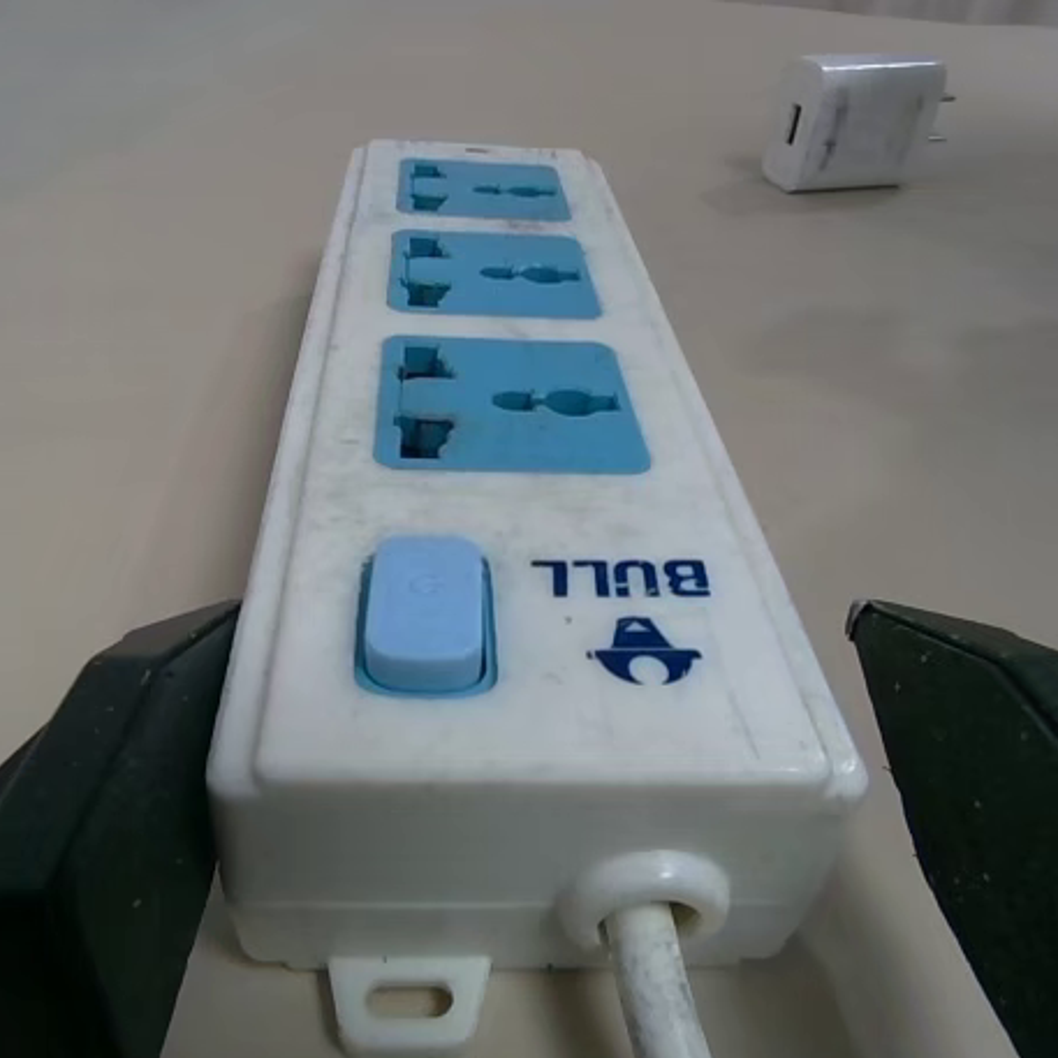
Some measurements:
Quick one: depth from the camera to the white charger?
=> The depth is 11.0 inches.
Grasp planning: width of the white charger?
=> About 2.0 inches.
